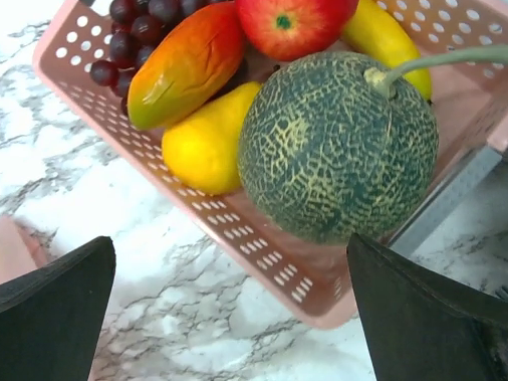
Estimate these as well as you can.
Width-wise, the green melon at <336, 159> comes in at 0.11 m.
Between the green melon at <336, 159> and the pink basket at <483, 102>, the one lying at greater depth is the pink basket.
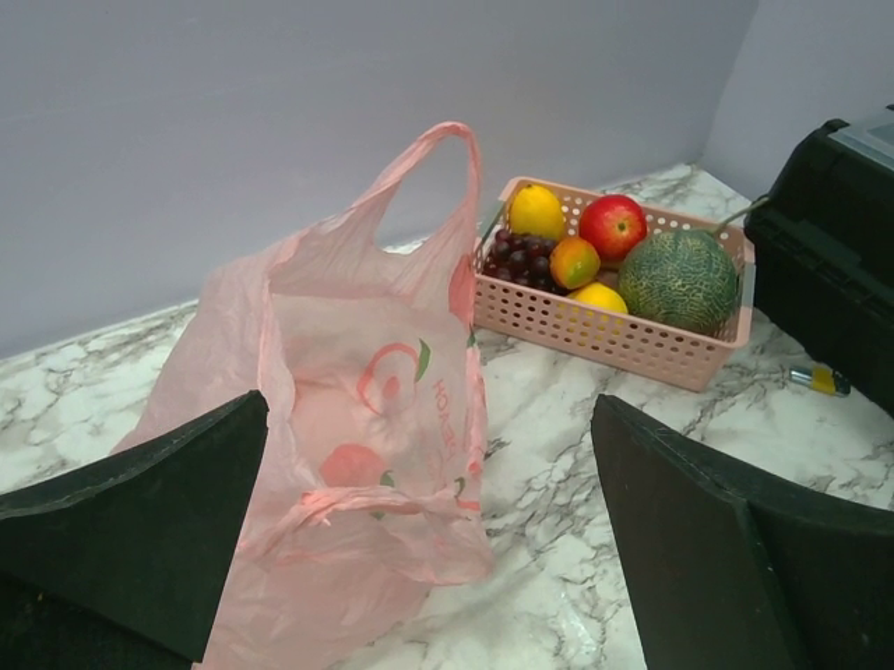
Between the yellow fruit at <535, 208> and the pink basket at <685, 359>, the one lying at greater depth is the yellow fruit.
